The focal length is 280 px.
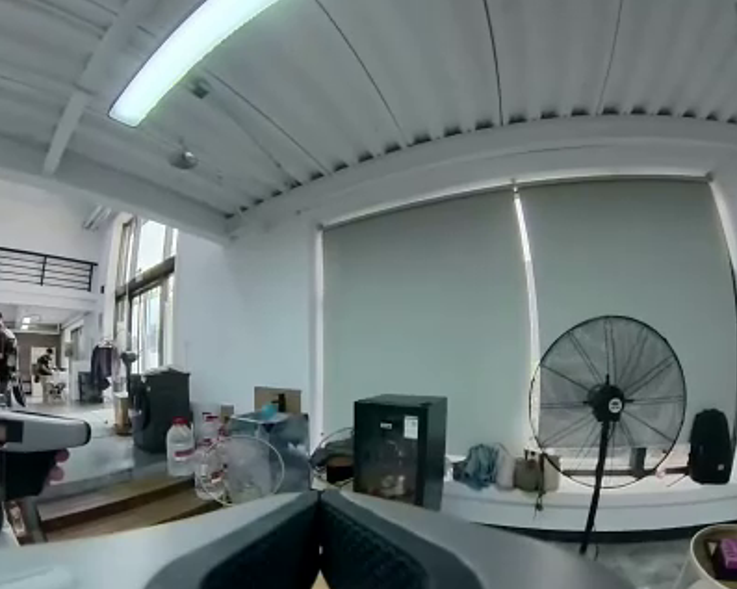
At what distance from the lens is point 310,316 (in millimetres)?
2438

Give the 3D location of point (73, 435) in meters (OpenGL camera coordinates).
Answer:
(-0.259, -0.113, -0.143)

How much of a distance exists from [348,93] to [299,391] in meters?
2.281

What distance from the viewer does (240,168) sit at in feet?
7.236

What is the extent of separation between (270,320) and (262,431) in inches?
44.97

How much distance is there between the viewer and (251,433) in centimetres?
177.7

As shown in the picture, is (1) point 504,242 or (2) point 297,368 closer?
(1) point 504,242

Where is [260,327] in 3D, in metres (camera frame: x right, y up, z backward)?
(-1.058, -0.310, -2.616)

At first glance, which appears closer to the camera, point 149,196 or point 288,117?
point 288,117

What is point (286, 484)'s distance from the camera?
1787 mm

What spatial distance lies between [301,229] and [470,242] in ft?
4.888

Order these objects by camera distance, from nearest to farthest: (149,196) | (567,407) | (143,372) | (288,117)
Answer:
(567,407) < (288,117) < (149,196) < (143,372)

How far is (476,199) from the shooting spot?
7.343 ft

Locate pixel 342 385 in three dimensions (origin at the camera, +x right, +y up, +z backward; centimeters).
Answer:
(-21.8, -79.8, -237.2)

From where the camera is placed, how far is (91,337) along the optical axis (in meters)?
4.851

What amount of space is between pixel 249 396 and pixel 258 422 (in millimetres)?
856

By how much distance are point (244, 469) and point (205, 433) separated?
755 mm

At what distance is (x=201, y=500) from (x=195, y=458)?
14.19 inches

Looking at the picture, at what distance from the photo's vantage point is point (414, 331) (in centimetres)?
223.7

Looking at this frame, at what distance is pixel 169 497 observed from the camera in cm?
152.3

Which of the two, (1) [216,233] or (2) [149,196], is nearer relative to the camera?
(2) [149,196]

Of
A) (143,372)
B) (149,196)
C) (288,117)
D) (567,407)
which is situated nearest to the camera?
(567,407)

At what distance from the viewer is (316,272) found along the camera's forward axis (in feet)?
8.546
